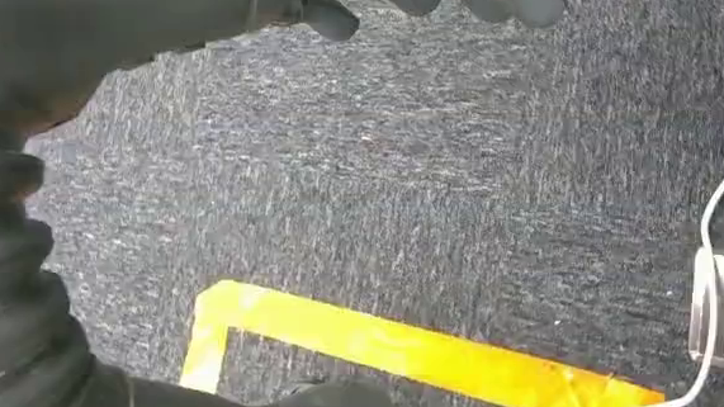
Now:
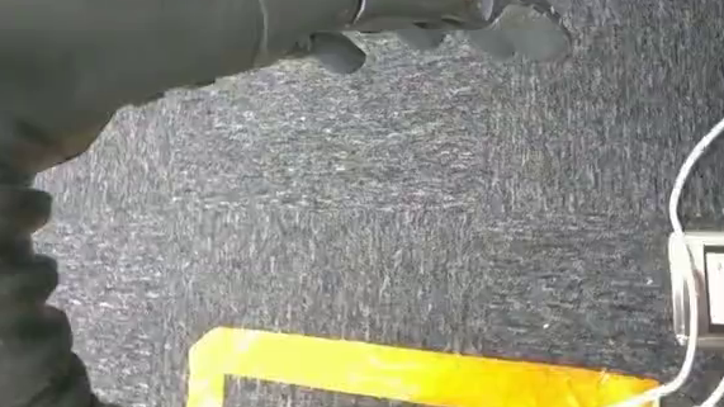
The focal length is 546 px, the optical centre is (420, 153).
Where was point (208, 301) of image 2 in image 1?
[219, 252]
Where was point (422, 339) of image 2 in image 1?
[430, 319]
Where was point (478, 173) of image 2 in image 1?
[507, 159]
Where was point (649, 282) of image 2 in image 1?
[669, 293]
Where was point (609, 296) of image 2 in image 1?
[625, 301]
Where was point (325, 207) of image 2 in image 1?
[346, 174]
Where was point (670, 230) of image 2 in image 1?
[698, 243]
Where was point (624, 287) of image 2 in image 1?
[642, 294]
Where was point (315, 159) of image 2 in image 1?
[341, 124]
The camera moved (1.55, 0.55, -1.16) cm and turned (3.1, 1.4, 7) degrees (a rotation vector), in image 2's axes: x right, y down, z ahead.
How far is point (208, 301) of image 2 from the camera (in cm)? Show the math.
Same point in image 1: (219, 252)
Lens distortion: small
Without the rotation = (219, 252) rotated by (-3.1, -1.4, -7) degrees = (217, 309)
Disparity in x = 217 - 208 = 9 px, too small to triangulate
Estimated depth ≈ 59.1 cm
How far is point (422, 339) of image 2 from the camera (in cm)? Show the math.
Same point in image 1: (430, 319)
Lens distortion: small
Without the rotation = (430, 319) rotated by (-3.1, -1.4, -7) degrees = (439, 350)
Disparity in x = 439 - 422 = 17 px
Pixels from centre = 439 - 420 = 19 px
Depth = (focal length * move right - pixels from centre * move ahead) / disparity = (546 * 1.55 - 19 * (-1.16)) / 17 = (846.3 - (-22.04)) / 17 = 868.34 / 17 = 51.1 cm
